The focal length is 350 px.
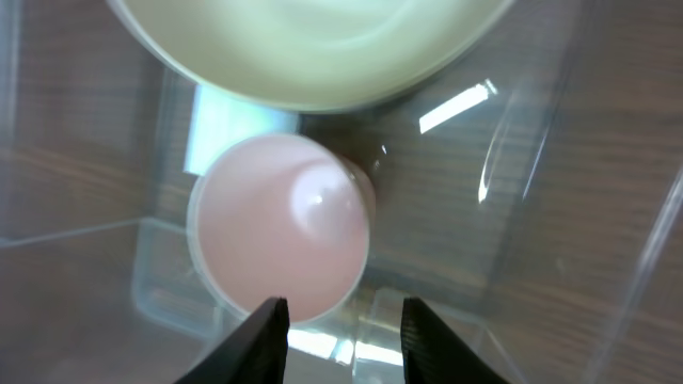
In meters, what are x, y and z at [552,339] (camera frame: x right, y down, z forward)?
(0.134, 0.094, 0.215)

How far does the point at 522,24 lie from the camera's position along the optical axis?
7.49 inches

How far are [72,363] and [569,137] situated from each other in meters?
0.40

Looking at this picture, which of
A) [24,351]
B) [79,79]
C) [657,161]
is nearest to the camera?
[657,161]

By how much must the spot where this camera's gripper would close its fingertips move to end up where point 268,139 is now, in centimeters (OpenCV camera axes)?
(-3.0, -5.7, 5.4)

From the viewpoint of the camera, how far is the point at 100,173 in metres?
0.25

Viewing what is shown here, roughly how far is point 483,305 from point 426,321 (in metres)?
0.17

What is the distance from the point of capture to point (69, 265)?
0.27m

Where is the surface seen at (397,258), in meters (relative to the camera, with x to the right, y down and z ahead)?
(0.038, 0.044, 0.223)

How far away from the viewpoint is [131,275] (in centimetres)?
26.0

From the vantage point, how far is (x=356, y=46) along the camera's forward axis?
0.587 ft

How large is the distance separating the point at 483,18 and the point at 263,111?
0.14m

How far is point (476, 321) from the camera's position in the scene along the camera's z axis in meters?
0.22

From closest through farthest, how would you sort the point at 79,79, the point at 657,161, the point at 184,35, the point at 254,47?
1. the point at 184,35
2. the point at 254,47
3. the point at 657,161
4. the point at 79,79

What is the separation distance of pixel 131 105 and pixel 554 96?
0.886ft

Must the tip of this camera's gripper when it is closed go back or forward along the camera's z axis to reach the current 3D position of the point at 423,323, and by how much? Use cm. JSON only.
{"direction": "back", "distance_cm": 1.9}

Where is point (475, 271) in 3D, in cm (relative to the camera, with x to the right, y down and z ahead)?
(8.6, 5.1, 21.6)

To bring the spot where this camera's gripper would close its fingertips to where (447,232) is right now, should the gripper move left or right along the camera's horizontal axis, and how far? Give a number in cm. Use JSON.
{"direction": "right", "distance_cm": 6.8}

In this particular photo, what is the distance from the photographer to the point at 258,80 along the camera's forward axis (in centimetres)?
14.6

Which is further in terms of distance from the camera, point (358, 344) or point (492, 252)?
point (358, 344)

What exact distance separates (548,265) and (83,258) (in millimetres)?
329

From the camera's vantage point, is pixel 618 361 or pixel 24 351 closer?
pixel 618 361

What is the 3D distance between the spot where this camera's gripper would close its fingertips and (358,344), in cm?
15.9

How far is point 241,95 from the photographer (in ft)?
0.42

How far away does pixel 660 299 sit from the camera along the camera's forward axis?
0.661ft

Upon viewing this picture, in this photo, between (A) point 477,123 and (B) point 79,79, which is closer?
(A) point 477,123

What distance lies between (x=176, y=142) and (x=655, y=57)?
0.948ft
